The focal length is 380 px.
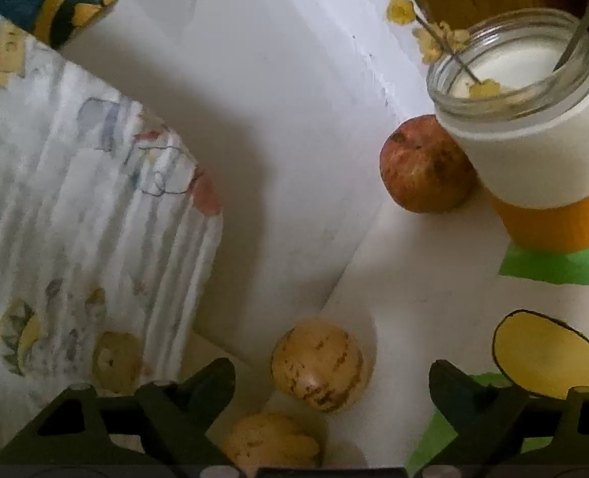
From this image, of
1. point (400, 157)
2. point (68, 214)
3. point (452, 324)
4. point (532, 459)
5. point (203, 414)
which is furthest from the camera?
point (400, 157)

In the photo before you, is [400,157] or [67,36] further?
[400,157]

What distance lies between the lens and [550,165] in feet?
0.409

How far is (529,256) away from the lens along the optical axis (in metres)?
0.181

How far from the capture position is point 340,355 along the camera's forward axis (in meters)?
0.186

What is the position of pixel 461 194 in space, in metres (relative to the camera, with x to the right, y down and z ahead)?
(0.105, -0.030, 0.224)

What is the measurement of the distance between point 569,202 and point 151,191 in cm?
18.8

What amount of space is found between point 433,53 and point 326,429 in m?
0.211

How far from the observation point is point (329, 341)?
0.190 m

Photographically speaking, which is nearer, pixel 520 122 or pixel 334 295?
pixel 520 122

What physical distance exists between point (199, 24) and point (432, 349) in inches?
8.97

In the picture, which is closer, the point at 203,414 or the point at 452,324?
the point at 203,414

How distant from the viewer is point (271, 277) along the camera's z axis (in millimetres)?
239

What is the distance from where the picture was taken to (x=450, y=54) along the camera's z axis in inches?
5.87

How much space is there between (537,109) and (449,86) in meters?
0.042

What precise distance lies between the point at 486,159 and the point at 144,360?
0.592 ft

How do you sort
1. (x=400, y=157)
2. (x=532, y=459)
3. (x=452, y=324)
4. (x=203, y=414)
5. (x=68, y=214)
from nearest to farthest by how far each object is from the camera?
(x=532, y=459) → (x=203, y=414) → (x=68, y=214) → (x=452, y=324) → (x=400, y=157)

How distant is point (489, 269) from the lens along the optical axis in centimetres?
19.5

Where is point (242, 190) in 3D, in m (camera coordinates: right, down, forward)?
(-0.031, -0.029, 0.222)

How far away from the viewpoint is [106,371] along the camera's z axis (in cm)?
15.2

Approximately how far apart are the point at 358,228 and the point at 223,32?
0.543 feet

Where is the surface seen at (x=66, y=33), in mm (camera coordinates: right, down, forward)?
(-119, -107, 146)

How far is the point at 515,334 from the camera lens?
0.535 ft
